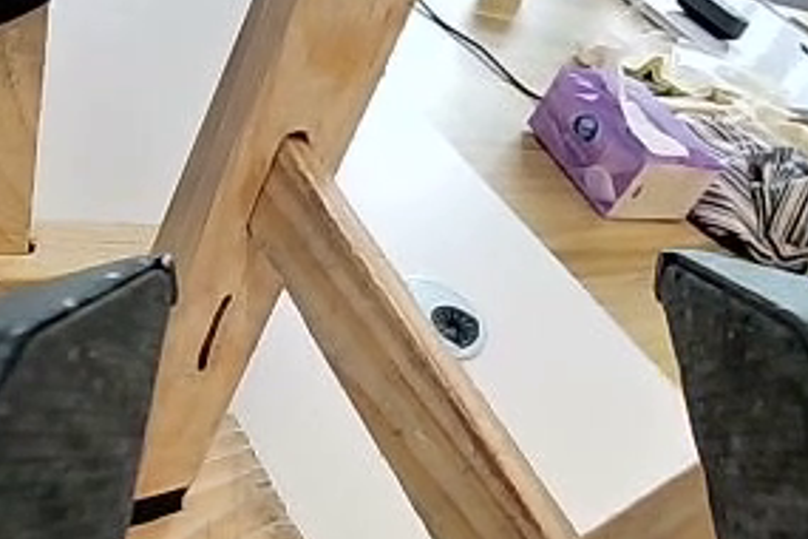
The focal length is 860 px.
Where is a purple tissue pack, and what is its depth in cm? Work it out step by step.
Pixel: (627, 154)
Opposite edges: (550, 87), (688, 208)
Size in pixels = √((688 − 550)² + (208 − 87)²) = 184 px
Physical size ≈ 14.4 cm
Distance = focal length × physical size ÷ size in pixels = 860 × 14.4 ÷ 184 = 67.3 cm
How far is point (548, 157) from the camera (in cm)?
68.2
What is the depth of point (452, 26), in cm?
82.8
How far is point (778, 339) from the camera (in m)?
0.074
